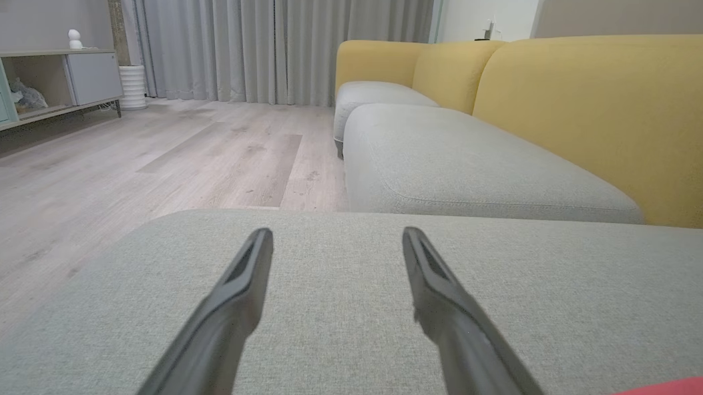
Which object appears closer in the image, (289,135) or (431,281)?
(431,281)

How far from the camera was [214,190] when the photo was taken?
138.3cm

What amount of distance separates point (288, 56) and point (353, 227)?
3499 millimetres

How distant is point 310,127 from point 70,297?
96.60 inches

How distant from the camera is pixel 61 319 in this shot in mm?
248

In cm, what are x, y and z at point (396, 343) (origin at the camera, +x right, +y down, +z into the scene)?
(3.3, 10.7, 23.5)

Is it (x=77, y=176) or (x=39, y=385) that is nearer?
(x=39, y=385)

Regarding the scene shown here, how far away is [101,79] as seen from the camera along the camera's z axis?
7.366 feet

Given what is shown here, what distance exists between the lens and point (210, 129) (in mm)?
2359

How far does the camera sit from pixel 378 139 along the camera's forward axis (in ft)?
3.137

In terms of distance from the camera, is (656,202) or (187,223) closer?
(187,223)

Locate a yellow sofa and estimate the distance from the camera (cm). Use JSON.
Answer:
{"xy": [611, 107], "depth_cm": 83.1}

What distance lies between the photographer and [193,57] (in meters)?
3.391

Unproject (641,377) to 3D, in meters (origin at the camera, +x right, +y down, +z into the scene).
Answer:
(0.202, 0.126, 0.219)

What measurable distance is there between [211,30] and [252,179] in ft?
8.515

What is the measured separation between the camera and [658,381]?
0.216m

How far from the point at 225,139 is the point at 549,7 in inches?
75.06

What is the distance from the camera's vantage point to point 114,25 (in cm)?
263.3
